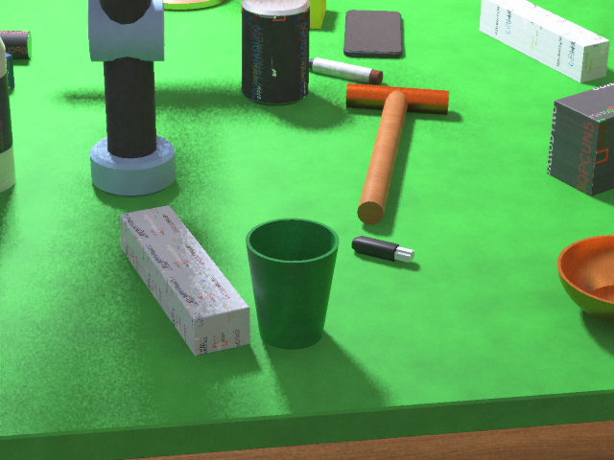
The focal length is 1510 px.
In terms of distance from the camera, does the cup at (292, 283) exceed the spot at pixel (262, 49)? Answer yes or no.
no
what depth is the box at (546, 38) at
Answer in feet.
I'd say 5.8 feet.
For the spot at pixel (4, 450) and the can at (275, 51), which is farther from the camera?
The can at (275, 51), I'd say.
Tell me the distance from the camera to the marker at (345, 71). Answer in feet.
Close to 5.6 feet.
For the log: distance between the can at (275, 51) and the box at (546, 38)? Answer in feet.
About 1.1 feet, straight-line.
between the spot at pixel (132, 38) and the spot at pixel (503, 459) which is further from camera
That's the spot at pixel (503, 459).
Roughly how far is the spot at pixel (401, 114) from the marker at (345, 71) in the actual scene? Answer in feet.
Approximately 0.5 feet.
